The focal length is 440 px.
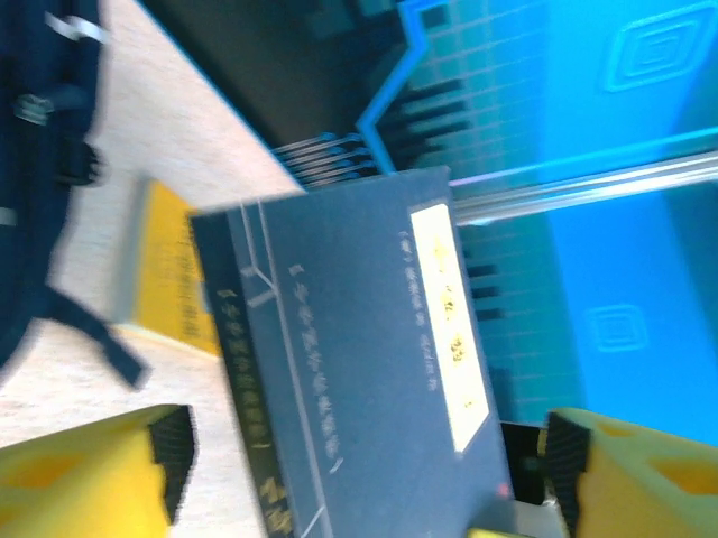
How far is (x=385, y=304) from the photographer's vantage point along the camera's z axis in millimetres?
130

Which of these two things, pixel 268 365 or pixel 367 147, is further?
pixel 367 147

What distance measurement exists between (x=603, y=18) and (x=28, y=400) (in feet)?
2.176

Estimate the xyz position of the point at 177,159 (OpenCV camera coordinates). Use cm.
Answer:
(-19.2, -11.5, 46.0)

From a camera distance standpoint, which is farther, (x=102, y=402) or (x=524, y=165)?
(x=524, y=165)

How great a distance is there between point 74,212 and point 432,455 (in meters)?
0.326

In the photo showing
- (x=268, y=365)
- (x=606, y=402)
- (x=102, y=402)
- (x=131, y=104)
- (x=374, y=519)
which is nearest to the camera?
(x=268, y=365)

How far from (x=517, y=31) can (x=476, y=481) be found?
1.719 feet

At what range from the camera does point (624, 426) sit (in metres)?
0.079

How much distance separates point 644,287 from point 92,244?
78.1 centimetres

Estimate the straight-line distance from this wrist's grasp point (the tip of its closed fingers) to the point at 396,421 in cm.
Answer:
4.0

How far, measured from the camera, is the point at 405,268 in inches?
5.59

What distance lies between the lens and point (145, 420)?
0.080 meters

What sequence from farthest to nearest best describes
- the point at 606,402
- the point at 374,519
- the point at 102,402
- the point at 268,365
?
the point at 606,402
the point at 102,402
the point at 374,519
the point at 268,365

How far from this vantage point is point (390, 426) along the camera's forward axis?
127 mm

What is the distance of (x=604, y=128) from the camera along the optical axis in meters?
0.674

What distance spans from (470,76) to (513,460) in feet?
1.632

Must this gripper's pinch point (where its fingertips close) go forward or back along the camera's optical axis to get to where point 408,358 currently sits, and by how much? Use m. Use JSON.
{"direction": "forward", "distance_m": 0.046}

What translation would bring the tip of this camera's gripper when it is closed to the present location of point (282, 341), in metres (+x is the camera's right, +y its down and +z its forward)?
(-0.018, -0.019, 0.000)

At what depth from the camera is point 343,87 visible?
59.1 centimetres

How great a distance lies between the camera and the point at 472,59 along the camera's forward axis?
21.78 inches

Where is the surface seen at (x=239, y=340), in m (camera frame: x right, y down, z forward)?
(-0.024, 0.014, 0.087)

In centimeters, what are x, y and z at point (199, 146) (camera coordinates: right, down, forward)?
(-18.4, -14.1, 50.1)

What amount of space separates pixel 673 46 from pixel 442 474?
0.636 m

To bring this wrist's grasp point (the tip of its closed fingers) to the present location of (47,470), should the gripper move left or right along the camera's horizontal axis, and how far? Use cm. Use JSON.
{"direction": "left", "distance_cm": 5.2}

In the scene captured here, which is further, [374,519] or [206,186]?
[206,186]

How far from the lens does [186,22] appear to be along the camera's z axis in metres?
0.493
